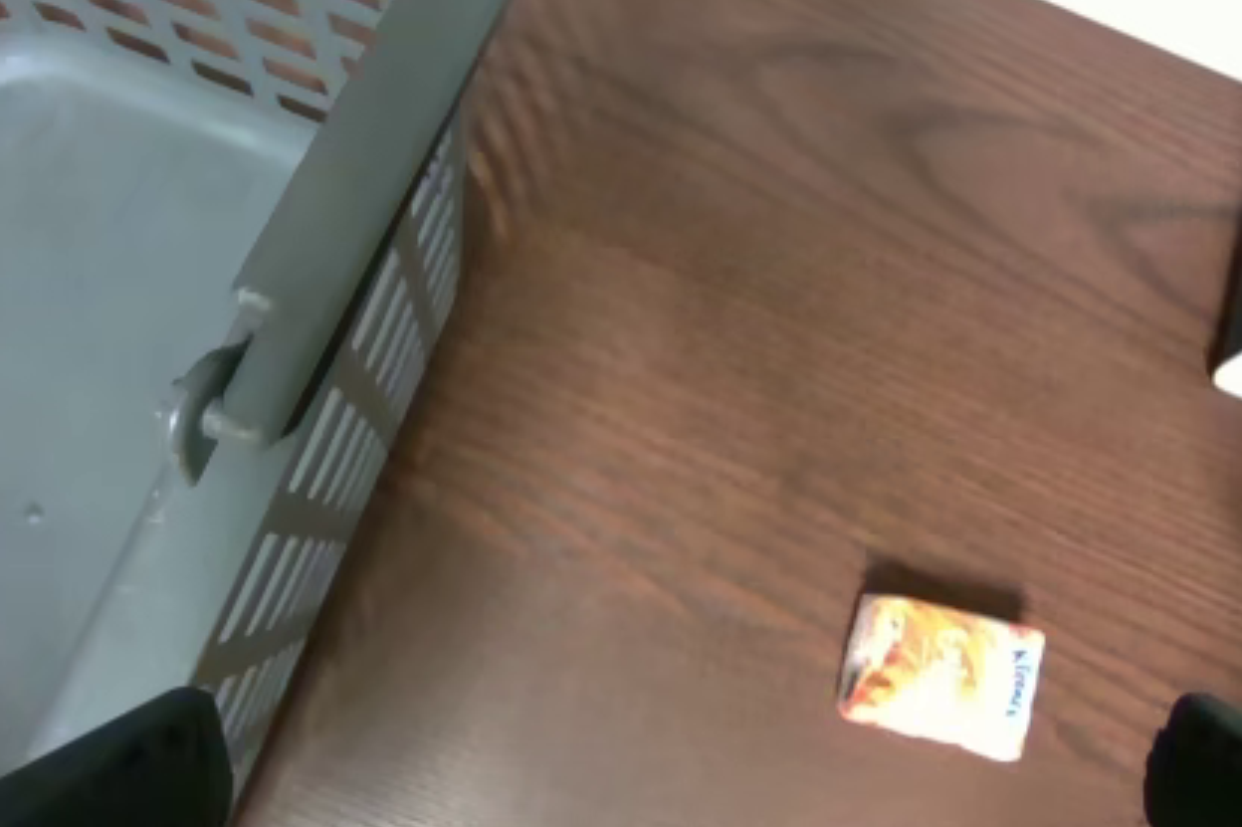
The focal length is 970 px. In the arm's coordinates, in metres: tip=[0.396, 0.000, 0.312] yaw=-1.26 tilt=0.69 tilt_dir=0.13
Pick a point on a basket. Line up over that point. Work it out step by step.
Basket: at (94, 123)
Spot straight below the gripper: (568, 653)
Gap right in the picture ~ -0.208 m
Gap up in the picture ~ 0.217 m
Picture right, in the arm's axes = (cos(yaw), sin(yaw)) = (cos(-1.26), sin(-1.26)) = (0.306, -0.952)
Picture up, in the arm's axes = (-sin(yaw), cos(yaw)) = (0.952, 0.306)
Move = gap right * picture right + gap up * picture up = -0.208 * (0.306, -0.952) + 0.217 * (0.952, 0.306) = (0.143, 0.264) m
Goal = tip + move = (0.396, 0.000) + (0.143, 0.264) = (0.539, 0.264) m
Length of the move = sqrt(0.143**2 + 0.264**2) = 0.300 m
Already lined up (within 0.02 m)? 0.300 >= 0.02, so no
